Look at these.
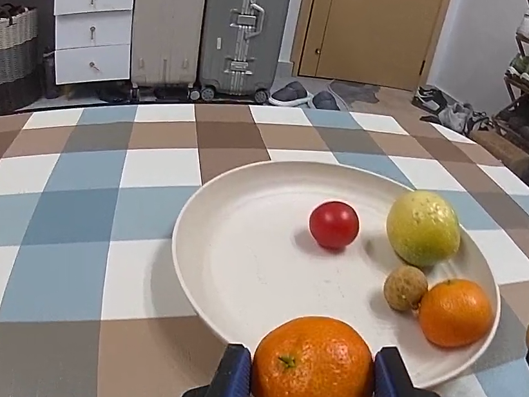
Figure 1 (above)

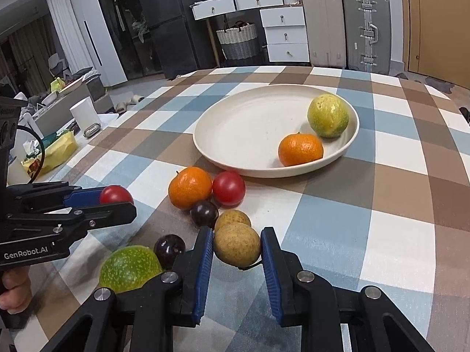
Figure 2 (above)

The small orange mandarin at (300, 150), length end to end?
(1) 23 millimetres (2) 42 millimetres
(2) 42 millimetres
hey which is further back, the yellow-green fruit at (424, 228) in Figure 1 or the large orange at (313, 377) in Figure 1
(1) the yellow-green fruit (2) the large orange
(1) the yellow-green fruit
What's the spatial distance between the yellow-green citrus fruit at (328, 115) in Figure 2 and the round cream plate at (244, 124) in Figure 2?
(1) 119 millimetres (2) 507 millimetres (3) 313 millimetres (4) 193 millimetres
(1) 119 millimetres
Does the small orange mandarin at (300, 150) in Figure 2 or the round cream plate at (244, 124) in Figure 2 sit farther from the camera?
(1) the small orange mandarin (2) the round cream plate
(2) the round cream plate
